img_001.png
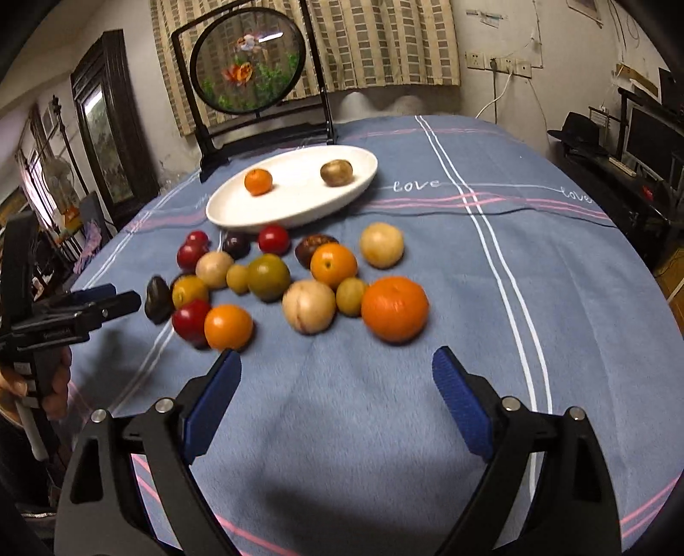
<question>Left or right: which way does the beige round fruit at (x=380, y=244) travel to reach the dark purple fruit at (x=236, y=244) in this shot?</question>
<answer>Left.</answer>
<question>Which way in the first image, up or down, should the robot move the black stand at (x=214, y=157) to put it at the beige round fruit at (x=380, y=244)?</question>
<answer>Down.</answer>
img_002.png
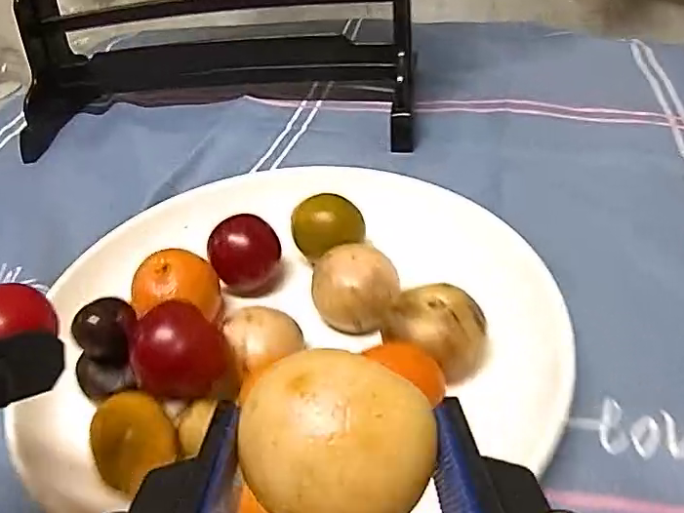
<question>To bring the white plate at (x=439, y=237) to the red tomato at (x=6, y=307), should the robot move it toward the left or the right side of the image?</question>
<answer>Left.</answer>
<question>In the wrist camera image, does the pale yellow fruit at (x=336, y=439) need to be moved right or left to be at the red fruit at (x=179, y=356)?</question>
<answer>Left.</answer>
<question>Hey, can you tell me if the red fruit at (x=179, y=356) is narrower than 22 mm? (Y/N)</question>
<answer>N.</answer>
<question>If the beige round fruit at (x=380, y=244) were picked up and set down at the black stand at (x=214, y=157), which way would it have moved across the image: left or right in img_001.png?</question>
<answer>Left.</answer>
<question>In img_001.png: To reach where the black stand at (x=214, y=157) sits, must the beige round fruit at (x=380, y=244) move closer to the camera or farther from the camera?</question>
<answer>Farther.</answer>
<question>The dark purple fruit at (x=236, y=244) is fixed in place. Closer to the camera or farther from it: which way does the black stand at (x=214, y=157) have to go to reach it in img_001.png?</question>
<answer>Closer.</answer>
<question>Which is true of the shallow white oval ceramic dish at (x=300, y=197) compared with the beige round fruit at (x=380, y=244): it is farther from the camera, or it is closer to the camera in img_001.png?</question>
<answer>Farther.</answer>
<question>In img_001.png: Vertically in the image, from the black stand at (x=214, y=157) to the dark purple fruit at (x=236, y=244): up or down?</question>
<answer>Down.</answer>
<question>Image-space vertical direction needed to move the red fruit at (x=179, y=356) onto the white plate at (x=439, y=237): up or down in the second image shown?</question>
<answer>Up.</answer>
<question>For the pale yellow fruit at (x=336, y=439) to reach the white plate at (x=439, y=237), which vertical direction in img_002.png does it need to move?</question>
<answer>Up.</answer>
